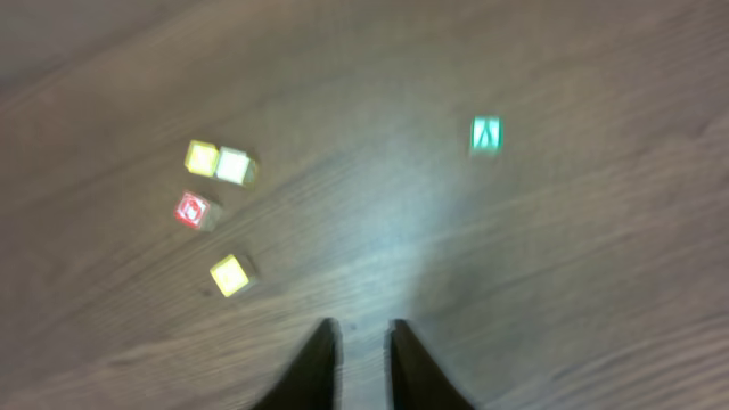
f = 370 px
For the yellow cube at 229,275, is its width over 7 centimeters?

nope

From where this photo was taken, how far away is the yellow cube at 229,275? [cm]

about 37.3 centimeters

